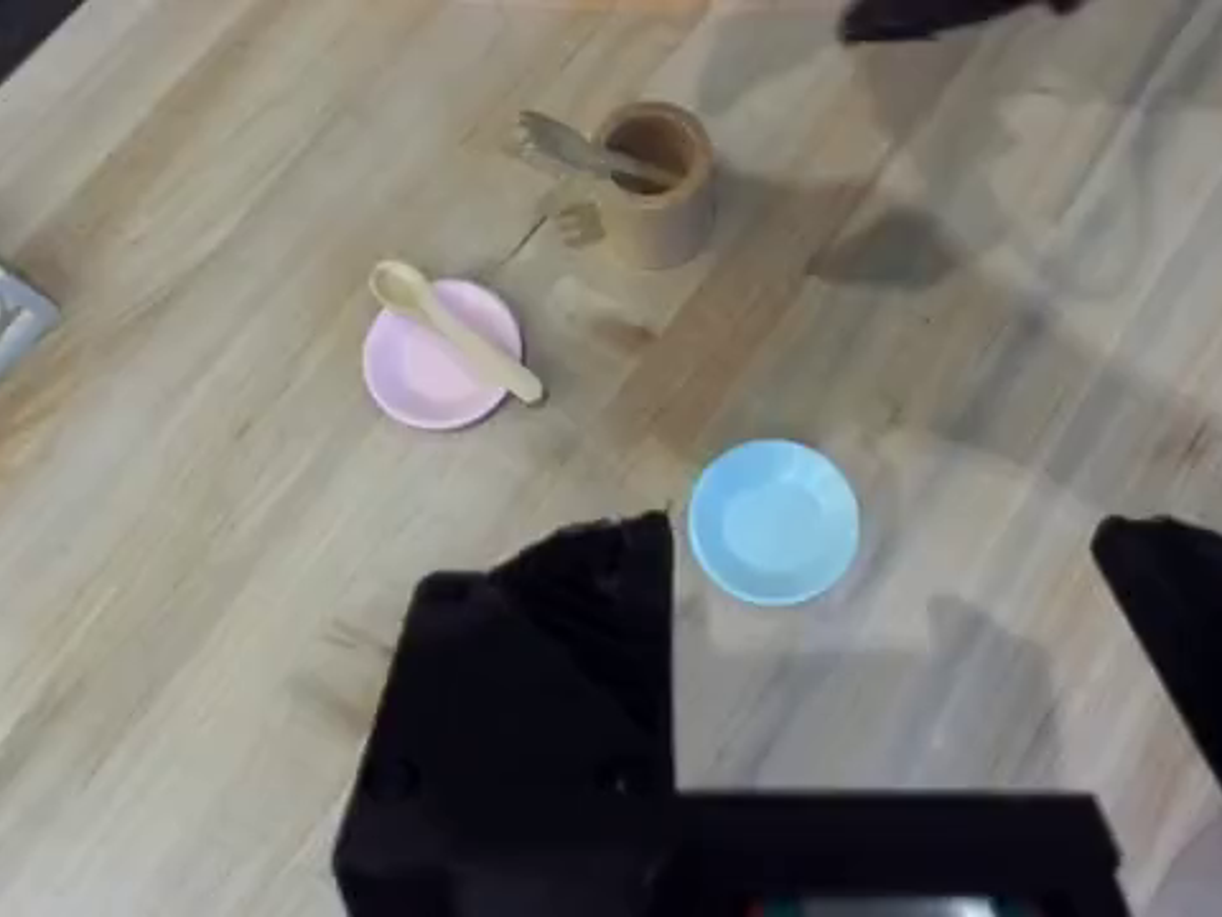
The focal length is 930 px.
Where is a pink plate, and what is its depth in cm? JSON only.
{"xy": [423, 385], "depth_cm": 46.4}
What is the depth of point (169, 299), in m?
0.488
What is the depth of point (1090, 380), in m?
0.453
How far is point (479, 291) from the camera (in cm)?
46.8
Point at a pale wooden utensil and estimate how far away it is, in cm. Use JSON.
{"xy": [403, 289], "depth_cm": 46.7}
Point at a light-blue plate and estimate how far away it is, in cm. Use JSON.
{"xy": [775, 500], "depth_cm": 43.9}
